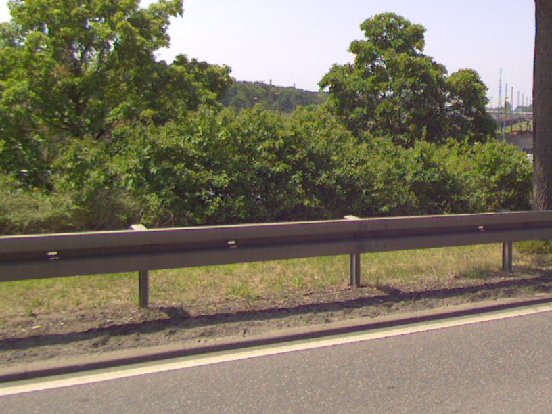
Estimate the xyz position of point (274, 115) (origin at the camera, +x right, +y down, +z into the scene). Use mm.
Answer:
(-10, -1402, 10589)

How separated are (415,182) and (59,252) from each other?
7449mm

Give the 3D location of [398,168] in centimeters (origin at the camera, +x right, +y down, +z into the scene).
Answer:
(209, -62, 1119)

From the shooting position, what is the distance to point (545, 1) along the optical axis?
778cm

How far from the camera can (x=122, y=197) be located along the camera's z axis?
9381mm

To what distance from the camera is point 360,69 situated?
60.9ft

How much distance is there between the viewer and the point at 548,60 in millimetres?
7930

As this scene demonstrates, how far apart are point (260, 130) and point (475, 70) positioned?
35.8ft

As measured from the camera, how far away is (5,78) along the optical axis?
1115 cm

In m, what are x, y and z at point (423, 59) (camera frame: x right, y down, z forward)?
(4.02, -3.83, 17.53)

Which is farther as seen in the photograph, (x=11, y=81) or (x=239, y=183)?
(x=11, y=81)

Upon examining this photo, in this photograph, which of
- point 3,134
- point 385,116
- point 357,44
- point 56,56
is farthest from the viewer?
point 385,116

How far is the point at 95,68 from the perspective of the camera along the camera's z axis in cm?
1221

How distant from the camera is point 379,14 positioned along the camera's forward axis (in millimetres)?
18425

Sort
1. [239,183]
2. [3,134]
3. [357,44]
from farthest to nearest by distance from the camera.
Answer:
1. [357,44]
2. [3,134]
3. [239,183]

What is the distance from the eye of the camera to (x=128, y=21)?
37.5ft

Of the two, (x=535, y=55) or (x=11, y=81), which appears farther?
(x=11, y=81)

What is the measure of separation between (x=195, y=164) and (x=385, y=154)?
10.2 feet

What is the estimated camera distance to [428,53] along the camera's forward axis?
1803 cm

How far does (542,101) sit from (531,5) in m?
1.16

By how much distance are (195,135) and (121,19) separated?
226 centimetres

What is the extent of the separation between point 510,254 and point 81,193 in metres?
5.49

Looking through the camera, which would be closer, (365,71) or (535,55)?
(535,55)
